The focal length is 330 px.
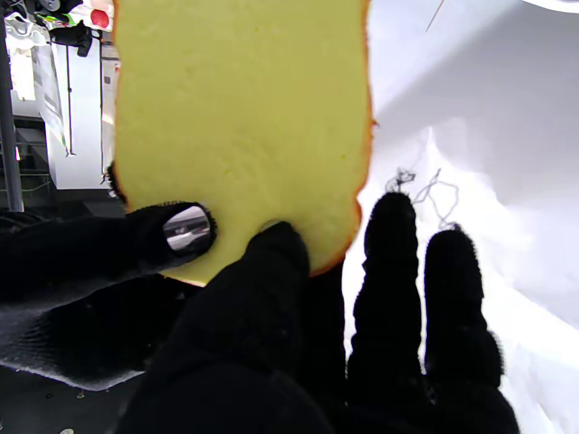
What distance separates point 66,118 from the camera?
139.48 inches

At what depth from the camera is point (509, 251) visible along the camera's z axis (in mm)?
539

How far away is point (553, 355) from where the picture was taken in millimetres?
488

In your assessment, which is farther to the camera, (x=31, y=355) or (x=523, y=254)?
(x=523, y=254)

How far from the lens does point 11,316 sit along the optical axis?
0.327 feet

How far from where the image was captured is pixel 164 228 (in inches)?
4.35

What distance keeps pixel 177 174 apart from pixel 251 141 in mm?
32

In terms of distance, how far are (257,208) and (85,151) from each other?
4.42m

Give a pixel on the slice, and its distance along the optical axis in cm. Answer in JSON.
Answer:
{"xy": [239, 120], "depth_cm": 12.0}

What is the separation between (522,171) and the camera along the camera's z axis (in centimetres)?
53.7

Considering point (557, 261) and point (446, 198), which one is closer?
point (557, 261)

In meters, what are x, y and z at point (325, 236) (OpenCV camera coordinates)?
(0.014, 0.007, 0.121)

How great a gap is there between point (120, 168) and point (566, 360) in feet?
2.12

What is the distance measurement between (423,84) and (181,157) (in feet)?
2.36

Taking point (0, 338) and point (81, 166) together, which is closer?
point (0, 338)

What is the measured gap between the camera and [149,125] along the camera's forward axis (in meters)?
0.13

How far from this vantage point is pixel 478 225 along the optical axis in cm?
57.7

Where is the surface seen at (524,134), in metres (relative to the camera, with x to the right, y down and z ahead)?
(0.399, -0.140, 0.544)
